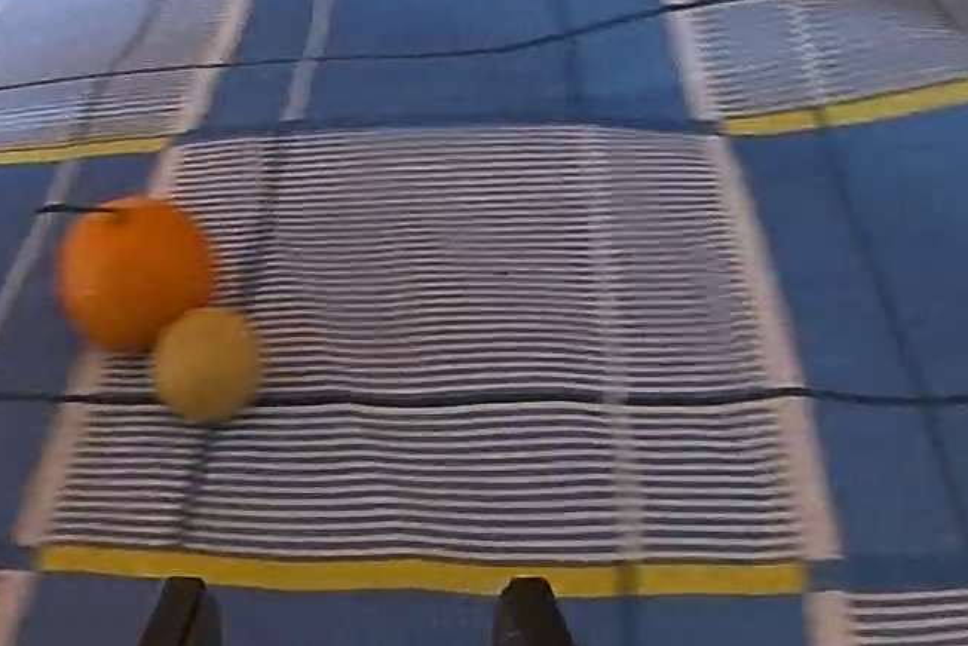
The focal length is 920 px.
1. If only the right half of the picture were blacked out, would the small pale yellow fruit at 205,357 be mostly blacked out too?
no
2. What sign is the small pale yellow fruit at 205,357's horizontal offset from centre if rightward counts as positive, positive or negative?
negative
